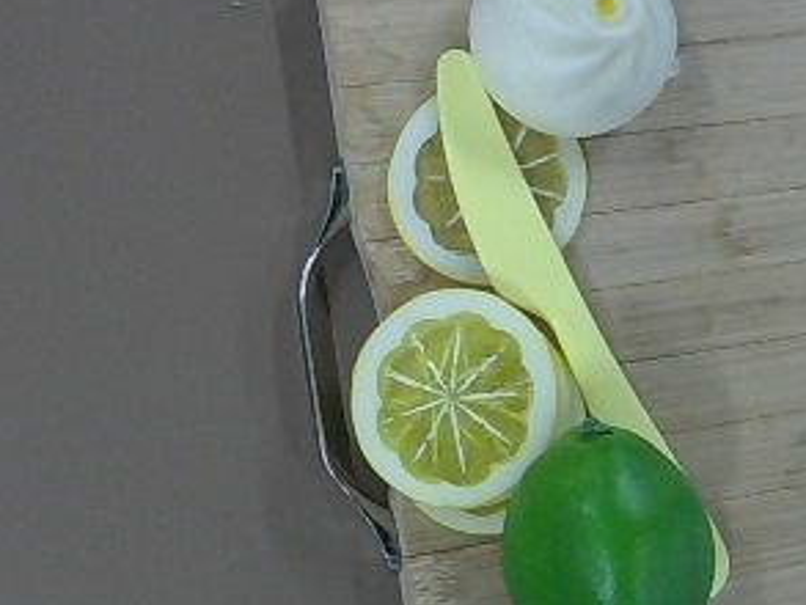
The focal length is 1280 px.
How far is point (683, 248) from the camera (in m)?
0.386
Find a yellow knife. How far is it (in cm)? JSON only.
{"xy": [521, 257], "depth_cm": 36.5}
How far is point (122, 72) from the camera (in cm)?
36.8
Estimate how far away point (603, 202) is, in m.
0.381
